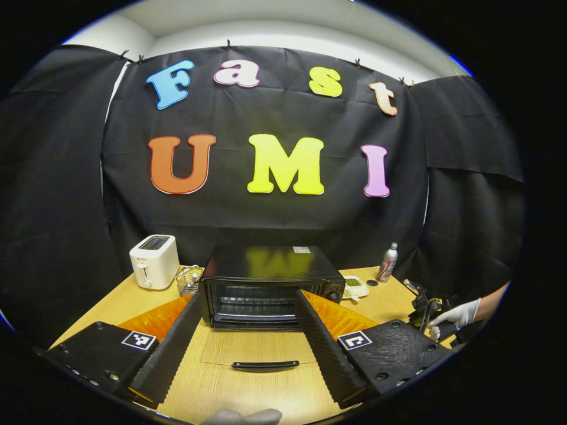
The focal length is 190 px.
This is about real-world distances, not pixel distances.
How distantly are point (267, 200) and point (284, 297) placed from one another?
42.3cm

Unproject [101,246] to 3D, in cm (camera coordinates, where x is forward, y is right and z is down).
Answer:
(51.5, -77.6, 16.6)

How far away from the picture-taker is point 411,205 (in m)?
0.856

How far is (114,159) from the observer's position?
54.2 cm

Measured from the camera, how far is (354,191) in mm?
806

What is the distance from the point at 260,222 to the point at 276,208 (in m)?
0.093

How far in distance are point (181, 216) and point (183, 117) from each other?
493 mm

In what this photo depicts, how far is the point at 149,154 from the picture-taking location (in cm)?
61.8

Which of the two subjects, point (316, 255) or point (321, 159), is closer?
point (316, 255)

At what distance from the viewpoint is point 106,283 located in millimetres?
513

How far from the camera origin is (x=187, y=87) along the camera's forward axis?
598mm

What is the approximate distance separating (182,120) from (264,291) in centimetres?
82.0

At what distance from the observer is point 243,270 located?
1.265ft

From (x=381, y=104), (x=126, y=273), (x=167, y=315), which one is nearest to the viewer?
(x=167, y=315)

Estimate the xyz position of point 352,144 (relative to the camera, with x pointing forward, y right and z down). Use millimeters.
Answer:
(792, 332, -354)

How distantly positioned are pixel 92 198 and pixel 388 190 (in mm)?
1338

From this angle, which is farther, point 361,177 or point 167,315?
point 361,177

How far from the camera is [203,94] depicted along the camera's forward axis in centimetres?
62.4

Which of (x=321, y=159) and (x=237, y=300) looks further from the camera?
(x=321, y=159)

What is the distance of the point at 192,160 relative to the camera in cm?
67.1

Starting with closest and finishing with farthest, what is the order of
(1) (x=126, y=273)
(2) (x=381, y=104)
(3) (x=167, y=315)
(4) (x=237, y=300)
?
(3) (x=167, y=315), (4) (x=237, y=300), (1) (x=126, y=273), (2) (x=381, y=104)

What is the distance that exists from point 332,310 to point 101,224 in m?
0.903

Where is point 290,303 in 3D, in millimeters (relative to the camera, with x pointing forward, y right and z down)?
(481, 28, 291)
